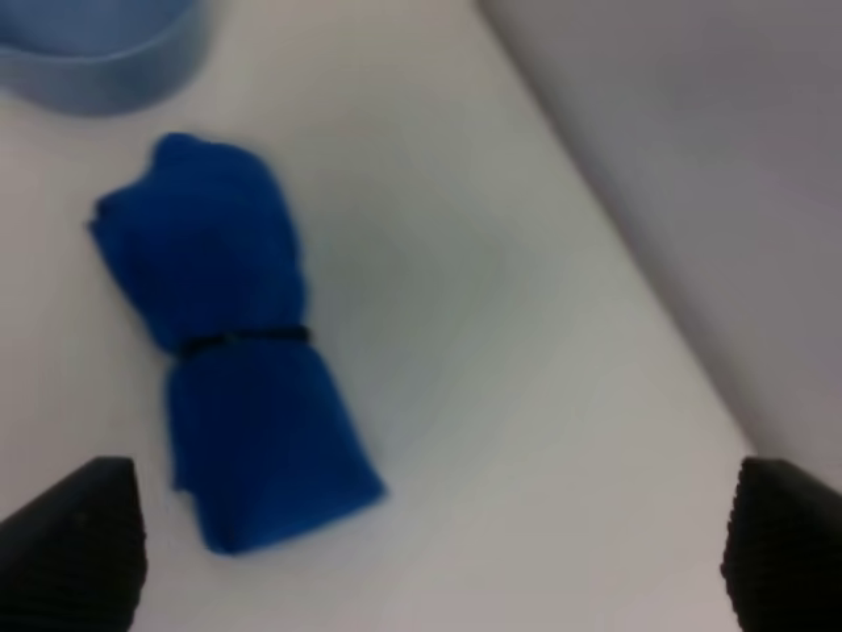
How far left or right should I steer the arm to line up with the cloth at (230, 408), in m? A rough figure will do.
Left by 0.07 m
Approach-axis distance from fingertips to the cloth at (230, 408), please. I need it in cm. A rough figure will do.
Approx. 15 cm
